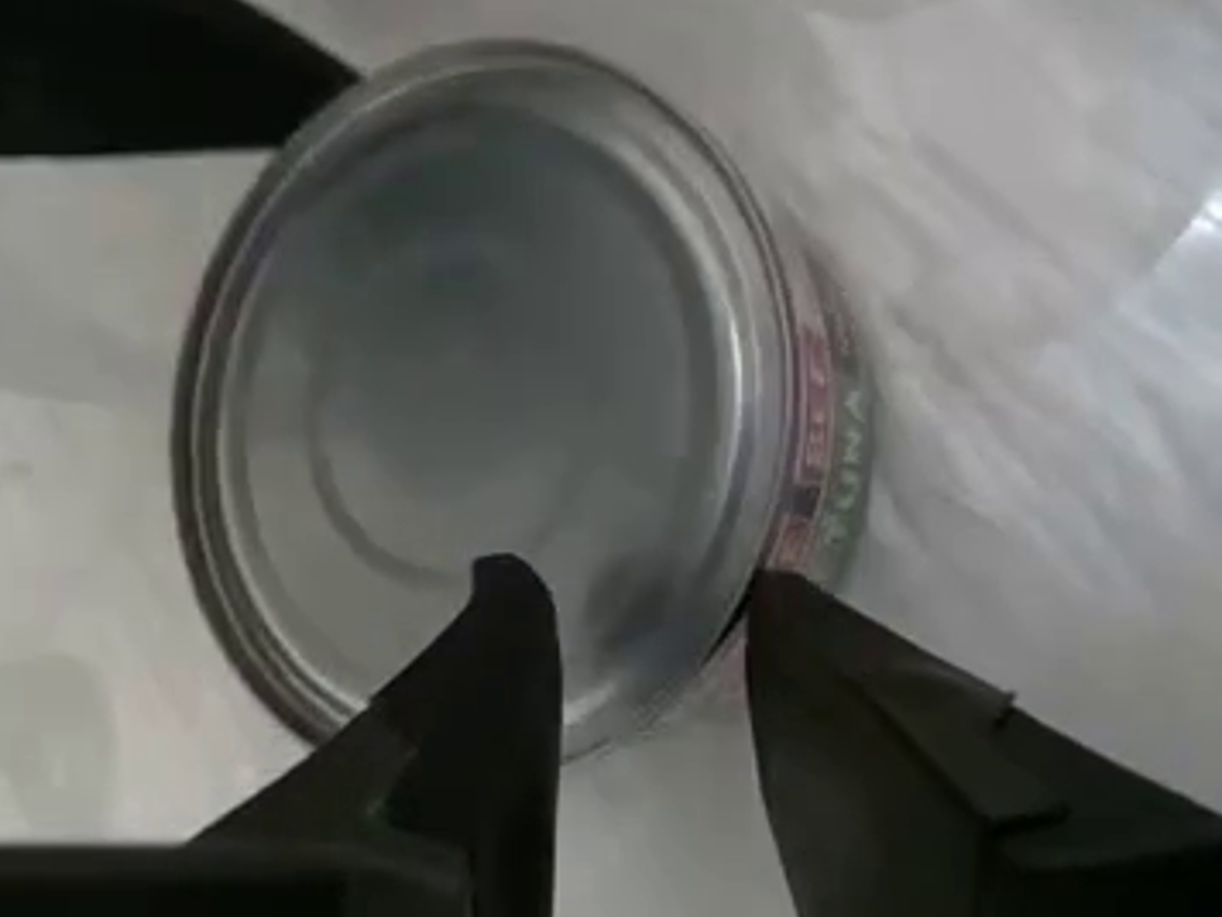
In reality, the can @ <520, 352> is 0.084 m wide.
